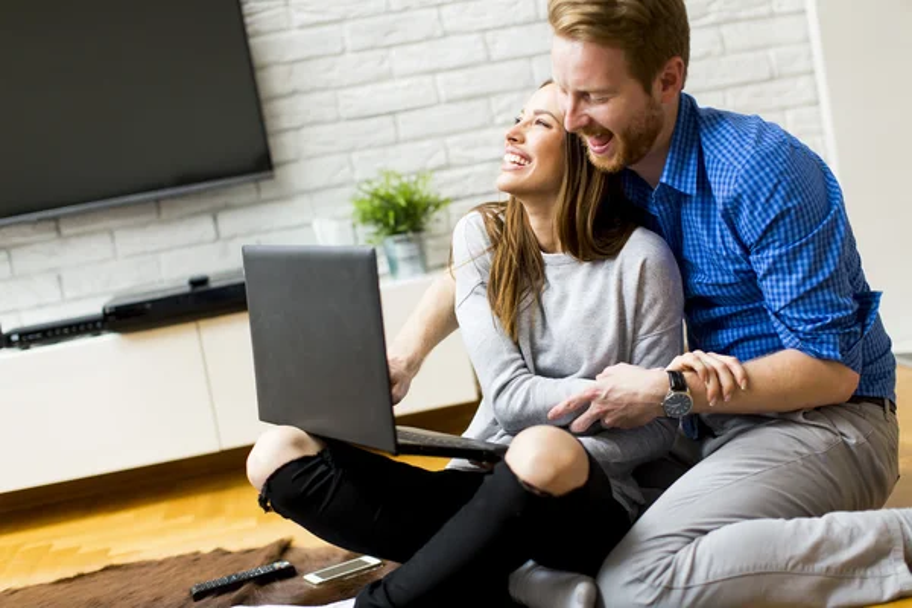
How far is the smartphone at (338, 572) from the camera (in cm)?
226.8
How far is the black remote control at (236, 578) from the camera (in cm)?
232.6
